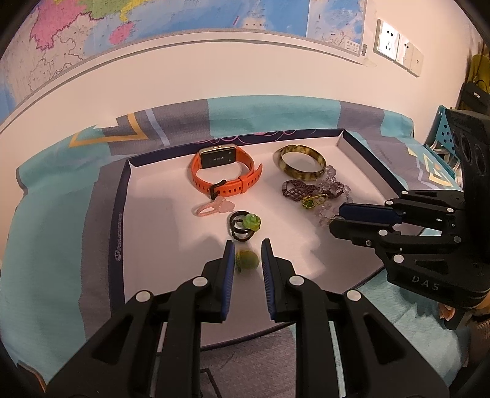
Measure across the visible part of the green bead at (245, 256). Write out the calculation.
Real size ≈ 1.5 cm
Edge pixels: (244, 249), (248, 269)
Size in the image = √((248 − 244)² + (269 − 249)²) = 20 px
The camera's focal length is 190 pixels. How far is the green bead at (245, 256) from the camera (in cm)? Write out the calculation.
Depth = focal length × real size / size in the image = 190 × 1.5 / 20 = 14.2 cm
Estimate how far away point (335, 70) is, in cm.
26.5
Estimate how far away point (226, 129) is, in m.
0.279
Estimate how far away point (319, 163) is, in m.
0.226
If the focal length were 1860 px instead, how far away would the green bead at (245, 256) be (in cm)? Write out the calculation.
Depth = focal length × real size / size in the image = 1860 × 1.5 / 20 = 139.5 cm
